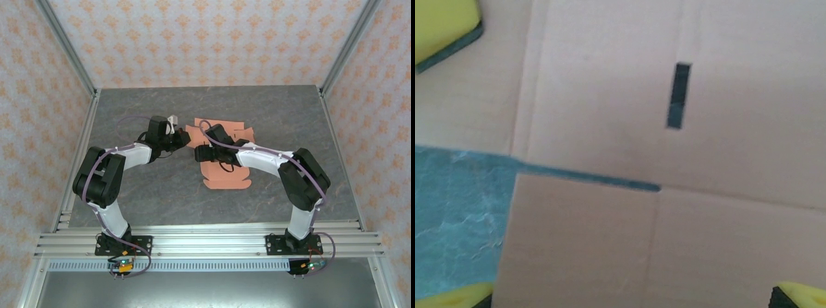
range to the paper box at (752, 83) (cm) ... 10.4
point (480, 50) distance to camera (cm) ... 10.6
point (717, 267) observed depth (cm) ... 10.2
point (682, 271) z distance from camera (cm) ... 10.1
